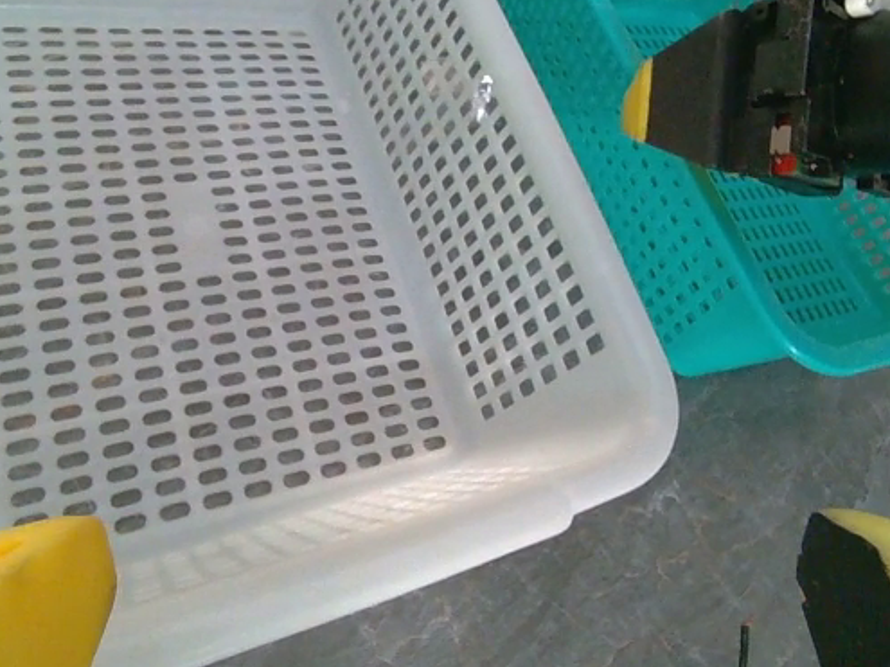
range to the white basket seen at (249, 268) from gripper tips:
250 millimeters.
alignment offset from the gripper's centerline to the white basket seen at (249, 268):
93 millimeters to the left, 61 millimeters down.
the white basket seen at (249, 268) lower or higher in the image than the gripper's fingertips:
Higher.
